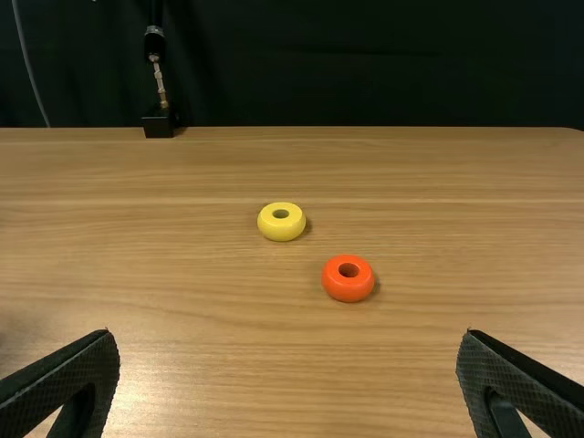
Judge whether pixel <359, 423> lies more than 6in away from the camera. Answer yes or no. yes
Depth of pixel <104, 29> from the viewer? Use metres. 0.638m
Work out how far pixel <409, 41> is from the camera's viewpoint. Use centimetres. 61.9cm
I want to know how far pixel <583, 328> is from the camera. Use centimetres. 26.7cm
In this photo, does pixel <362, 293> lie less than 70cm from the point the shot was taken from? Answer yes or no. yes
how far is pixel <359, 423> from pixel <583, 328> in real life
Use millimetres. 193mm
